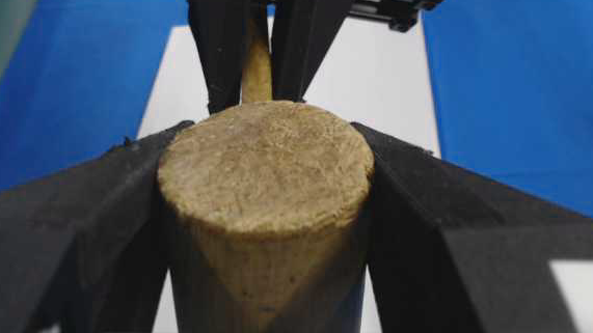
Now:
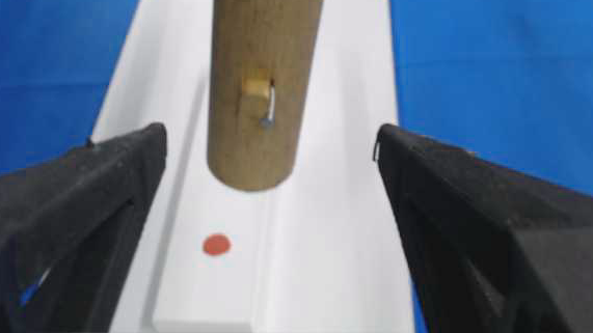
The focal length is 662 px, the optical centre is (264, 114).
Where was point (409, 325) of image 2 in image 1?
out of view
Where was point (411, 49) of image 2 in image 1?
[468, 156]
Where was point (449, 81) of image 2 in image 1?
hidden
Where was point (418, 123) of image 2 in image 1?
hidden
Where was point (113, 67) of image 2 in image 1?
hidden
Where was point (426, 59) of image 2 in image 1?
[487, 170]
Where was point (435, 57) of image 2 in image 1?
[498, 167]
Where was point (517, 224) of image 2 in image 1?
on the gripper
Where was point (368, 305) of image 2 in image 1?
out of view
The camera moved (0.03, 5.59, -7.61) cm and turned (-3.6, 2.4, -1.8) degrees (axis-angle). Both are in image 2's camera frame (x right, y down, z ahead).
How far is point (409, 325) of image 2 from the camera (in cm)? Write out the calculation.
In image 1: out of view, so can't triangulate
Depth ~ 36.0 cm
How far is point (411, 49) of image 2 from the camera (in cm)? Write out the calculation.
In image 1: (468, 156)
Lens distortion: small
With the camera's turn undone = (468, 156) rotated by (3.6, -2.4, 1.8) degrees = (437, 120)
Shift in y = 120 - 49 = 71 px
Pixels from centre = 120 - 114 = 6 px
Depth = (focal length * move down - pixels from centre * move ahead) / shift = (662 * 5.59 - 6 * (-7.61)) / 71 = (3700.58 - (-45.66)) / 71 = 3746.24 / 71 = 52.8 cm
